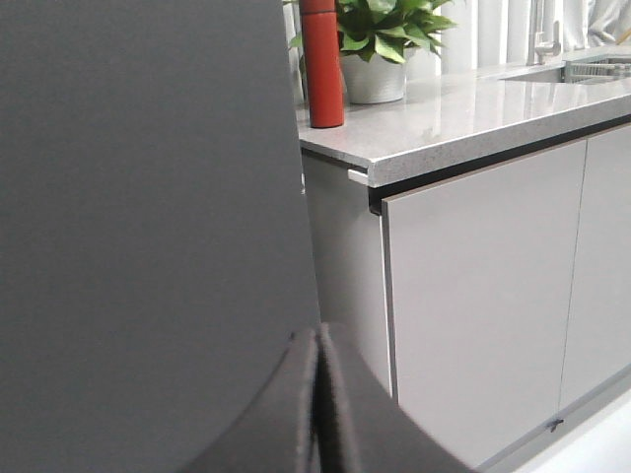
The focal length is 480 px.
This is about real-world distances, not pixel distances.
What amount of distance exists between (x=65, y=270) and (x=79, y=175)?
0.338 feet

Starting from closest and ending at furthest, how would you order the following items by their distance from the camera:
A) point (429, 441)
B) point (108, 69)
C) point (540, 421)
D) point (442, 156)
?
point (429, 441) < point (108, 69) < point (442, 156) < point (540, 421)

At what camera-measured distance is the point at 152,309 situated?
0.569 m

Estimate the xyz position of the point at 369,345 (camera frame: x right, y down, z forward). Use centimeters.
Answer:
(9.5, 22.6, 91.8)

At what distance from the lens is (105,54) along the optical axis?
1.527ft

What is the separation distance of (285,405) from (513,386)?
1124mm

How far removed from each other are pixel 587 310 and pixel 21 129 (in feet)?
3.776

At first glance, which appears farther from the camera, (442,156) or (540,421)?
(540,421)

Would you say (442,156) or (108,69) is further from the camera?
(442,156)

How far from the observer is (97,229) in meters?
0.517

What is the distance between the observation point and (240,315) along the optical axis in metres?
0.628

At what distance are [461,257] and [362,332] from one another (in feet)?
0.770

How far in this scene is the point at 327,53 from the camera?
0.901 metres

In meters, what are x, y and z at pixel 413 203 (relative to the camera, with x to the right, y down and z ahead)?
(0.159, -0.038, 0.813)

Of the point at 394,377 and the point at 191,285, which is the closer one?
the point at 191,285

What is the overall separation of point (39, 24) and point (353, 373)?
47.8 centimetres

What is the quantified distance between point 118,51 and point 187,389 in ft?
1.328

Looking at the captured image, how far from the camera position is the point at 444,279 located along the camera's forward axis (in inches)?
34.52

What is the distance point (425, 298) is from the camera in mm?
865

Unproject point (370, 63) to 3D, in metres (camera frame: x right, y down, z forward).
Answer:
(0.116, -0.373, 1.108)

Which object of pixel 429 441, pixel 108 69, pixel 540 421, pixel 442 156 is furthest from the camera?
pixel 540 421

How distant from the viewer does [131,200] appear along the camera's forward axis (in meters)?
0.525

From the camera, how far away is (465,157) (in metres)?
0.809
